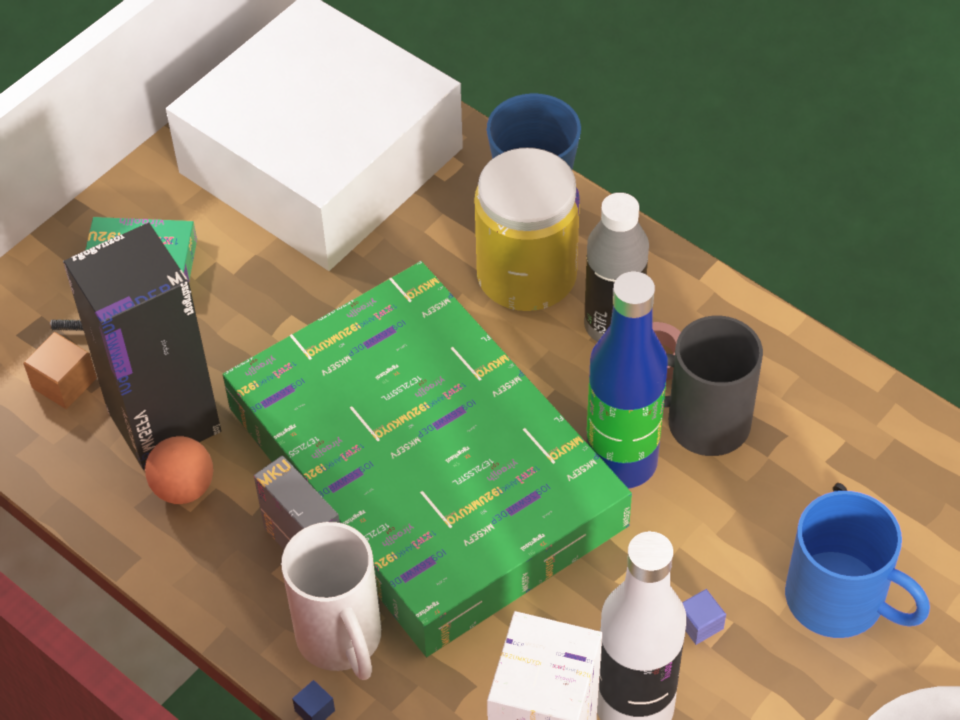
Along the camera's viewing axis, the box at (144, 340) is 1.55 m out.
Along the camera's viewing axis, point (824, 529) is 1.58 m out.
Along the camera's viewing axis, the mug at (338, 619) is 1.50 m out.
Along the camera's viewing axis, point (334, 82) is 1.81 m out.
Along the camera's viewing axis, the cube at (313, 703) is 1.52 m out.
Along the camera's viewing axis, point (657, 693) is 1.47 m out.
